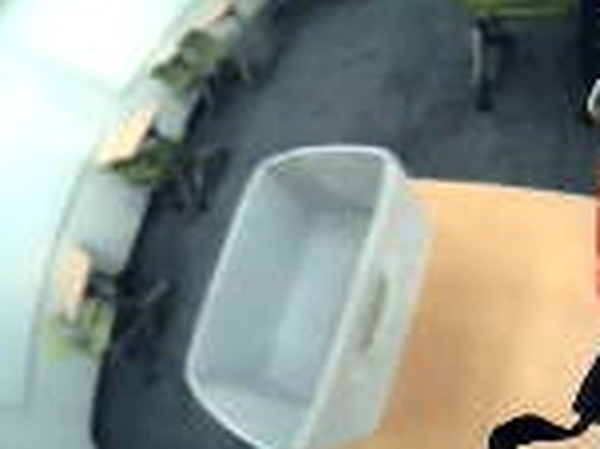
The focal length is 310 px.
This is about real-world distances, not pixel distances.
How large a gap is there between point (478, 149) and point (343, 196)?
905 millimetres

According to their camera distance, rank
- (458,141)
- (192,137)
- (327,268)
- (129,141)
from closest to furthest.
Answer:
(327,268)
(458,141)
(129,141)
(192,137)

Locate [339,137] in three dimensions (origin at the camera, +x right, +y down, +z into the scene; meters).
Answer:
(0.193, -0.430, 1.479)

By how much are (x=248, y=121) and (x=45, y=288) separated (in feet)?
6.04

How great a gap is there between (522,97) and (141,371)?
245.5 cm

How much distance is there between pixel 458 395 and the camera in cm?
30.4

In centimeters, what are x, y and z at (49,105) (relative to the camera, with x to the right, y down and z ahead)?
(-175.9, -88.0, 172.3)

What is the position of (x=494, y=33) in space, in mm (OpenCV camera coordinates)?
(913, -927, 1172)

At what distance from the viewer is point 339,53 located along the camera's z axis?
5.817ft

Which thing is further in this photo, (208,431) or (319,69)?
(319,69)

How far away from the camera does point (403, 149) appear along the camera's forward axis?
49.09 inches

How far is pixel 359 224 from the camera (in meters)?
0.45

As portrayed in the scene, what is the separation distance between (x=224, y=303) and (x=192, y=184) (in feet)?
5.65

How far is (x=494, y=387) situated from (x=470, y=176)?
92.6 cm

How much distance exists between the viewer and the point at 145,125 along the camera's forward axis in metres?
1.58

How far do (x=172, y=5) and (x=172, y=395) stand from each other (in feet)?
9.93

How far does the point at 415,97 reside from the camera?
1323 millimetres

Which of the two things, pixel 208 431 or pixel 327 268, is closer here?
pixel 327 268

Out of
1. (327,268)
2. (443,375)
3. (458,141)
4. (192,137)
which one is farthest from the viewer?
(192,137)

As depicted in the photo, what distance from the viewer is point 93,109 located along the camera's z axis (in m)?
1.95

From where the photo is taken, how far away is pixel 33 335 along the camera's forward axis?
5.403 ft

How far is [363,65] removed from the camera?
1.60 metres
